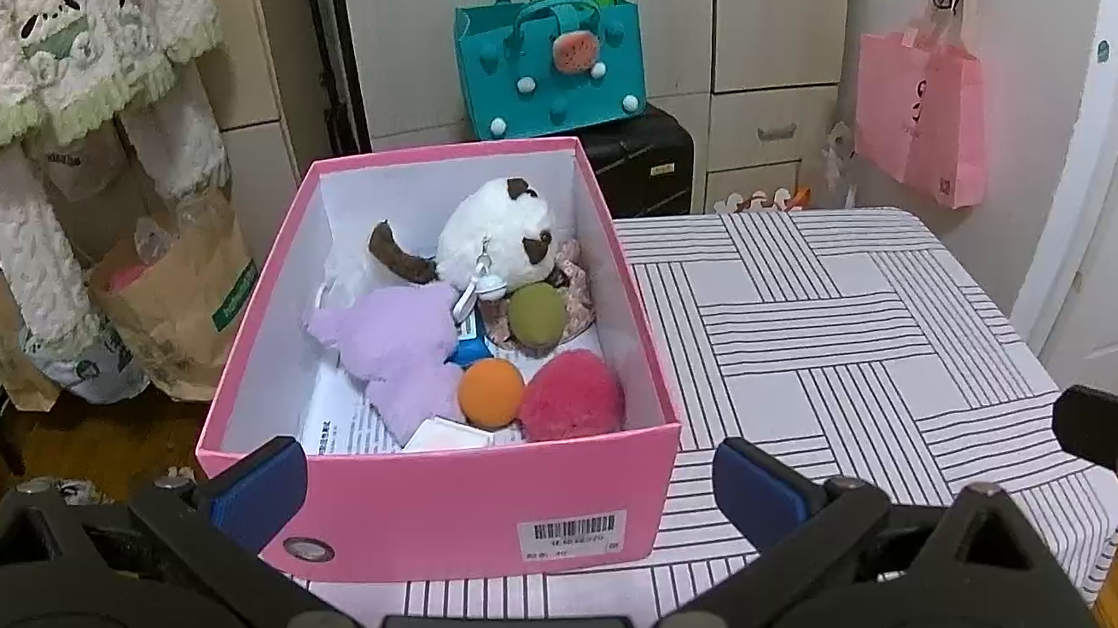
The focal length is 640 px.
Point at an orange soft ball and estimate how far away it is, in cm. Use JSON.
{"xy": [494, 386], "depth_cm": 37.7}
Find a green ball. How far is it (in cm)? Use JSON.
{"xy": [537, 312], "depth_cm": 42.5}
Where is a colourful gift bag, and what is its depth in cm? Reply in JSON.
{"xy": [921, 85], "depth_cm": 91.7}
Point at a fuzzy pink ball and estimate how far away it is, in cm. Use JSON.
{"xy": [574, 398], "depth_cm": 36.4}
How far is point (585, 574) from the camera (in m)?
0.305
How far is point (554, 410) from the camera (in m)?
0.362
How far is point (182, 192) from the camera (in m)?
1.127
